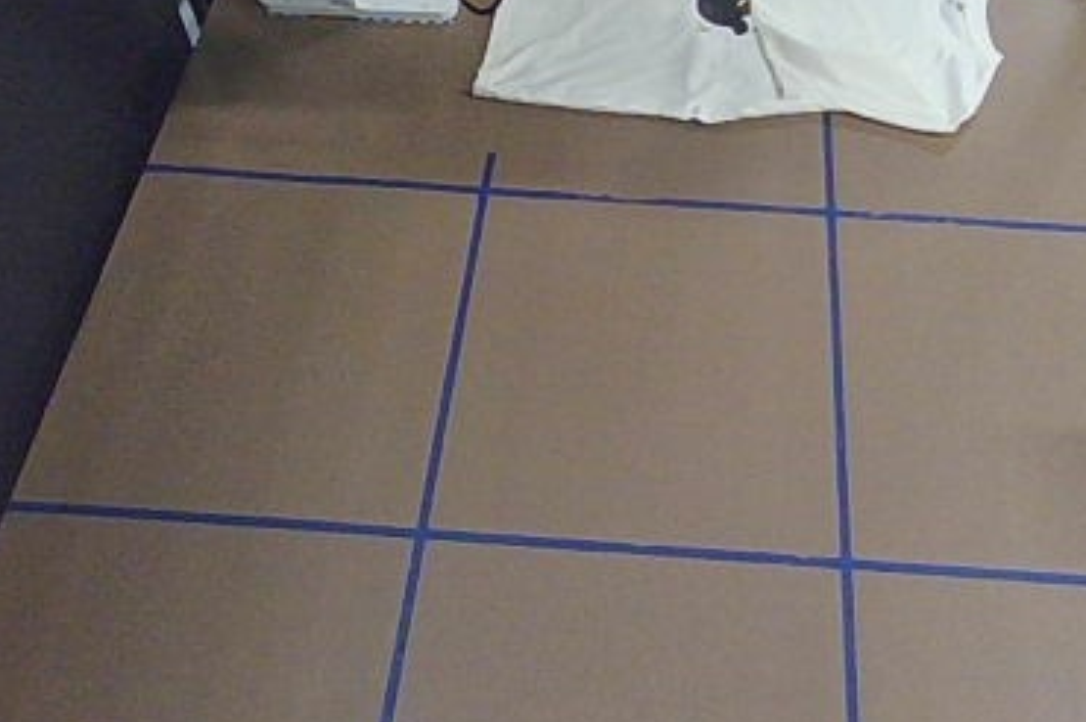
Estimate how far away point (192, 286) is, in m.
1.180
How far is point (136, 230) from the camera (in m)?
1.222
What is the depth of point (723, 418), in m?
1.090
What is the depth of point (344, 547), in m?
1.013
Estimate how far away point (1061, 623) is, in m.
0.976
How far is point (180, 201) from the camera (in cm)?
123.8
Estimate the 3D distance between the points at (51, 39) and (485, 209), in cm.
48.2
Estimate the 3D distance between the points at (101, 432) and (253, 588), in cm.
23.7
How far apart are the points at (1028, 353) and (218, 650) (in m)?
0.838
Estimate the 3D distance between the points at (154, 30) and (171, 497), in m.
0.622
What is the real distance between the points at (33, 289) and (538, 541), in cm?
59.2
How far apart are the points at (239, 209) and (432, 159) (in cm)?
22.5
